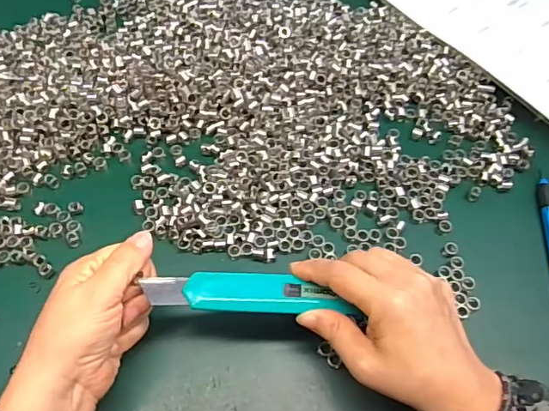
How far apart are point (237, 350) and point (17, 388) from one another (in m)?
0.142

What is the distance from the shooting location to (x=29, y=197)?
414 millimetres

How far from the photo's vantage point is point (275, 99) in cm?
44.5

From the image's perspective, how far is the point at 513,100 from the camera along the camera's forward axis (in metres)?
0.461

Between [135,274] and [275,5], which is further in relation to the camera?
[275,5]

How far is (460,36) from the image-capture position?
499 mm

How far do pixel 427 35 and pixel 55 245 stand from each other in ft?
1.311

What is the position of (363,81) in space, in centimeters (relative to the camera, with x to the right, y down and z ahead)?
(8.4, -11.5, 46.2)

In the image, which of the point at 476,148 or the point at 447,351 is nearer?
the point at 447,351

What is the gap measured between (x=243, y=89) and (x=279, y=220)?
0.421 feet

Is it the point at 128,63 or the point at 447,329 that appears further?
the point at 128,63

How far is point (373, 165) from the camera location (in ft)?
1.397

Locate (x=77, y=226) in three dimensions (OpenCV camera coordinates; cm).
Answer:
(-15.7, 1.7, 39.7)

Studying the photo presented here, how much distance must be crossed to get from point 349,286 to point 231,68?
258 millimetres

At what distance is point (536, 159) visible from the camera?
1.430 feet

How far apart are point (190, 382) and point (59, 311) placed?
110mm

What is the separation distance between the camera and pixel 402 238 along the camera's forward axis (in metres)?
0.389

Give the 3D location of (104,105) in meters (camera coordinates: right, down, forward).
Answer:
(-0.149, -0.087, 0.441)

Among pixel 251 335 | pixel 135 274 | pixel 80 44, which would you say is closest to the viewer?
pixel 135 274

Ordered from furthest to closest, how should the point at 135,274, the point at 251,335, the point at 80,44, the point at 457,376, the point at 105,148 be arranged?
the point at 80,44 > the point at 105,148 > the point at 251,335 > the point at 135,274 > the point at 457,376

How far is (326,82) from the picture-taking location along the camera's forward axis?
1.498 ft

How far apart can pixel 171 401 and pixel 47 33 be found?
372mm

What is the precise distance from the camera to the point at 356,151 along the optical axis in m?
0.429
